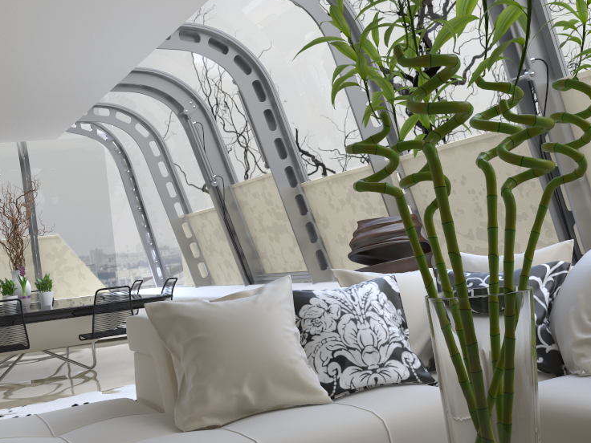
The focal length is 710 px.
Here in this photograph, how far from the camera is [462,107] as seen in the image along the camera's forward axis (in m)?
1.26

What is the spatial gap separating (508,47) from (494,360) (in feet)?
11.3

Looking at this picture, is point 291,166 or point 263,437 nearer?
point 263,437

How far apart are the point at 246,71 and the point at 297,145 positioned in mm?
883

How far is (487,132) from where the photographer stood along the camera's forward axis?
503 cm

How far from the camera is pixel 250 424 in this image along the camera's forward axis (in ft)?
7.95

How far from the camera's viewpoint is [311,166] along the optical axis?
22.8 feet

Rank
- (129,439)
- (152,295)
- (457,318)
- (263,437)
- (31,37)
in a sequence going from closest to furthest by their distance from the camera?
(457,318) < (263,437) < (129,439) < (31,37) < (152,295)

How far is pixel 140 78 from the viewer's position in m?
7.93

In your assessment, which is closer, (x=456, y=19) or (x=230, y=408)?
(x=456, y=19)

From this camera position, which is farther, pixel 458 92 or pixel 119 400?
pixel 458 92

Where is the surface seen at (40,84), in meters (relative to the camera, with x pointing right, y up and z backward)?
(-2.42, 1.30, -6.78)

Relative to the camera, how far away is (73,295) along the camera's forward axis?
11.1 m

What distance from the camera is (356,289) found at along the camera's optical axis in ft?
9.80

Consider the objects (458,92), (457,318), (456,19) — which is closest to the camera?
(457,318)

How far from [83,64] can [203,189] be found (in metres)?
3.11

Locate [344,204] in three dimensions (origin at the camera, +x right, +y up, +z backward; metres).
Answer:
(0.46, 0.16, -6.61)

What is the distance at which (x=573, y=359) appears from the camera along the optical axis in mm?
2655

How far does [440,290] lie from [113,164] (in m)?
8.54

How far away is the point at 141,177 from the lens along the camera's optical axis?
10808mm

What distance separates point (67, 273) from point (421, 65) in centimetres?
1055

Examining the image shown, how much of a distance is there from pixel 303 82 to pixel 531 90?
2669mm

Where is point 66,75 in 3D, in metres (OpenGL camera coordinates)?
(-2.11, 1.34, -6.58)
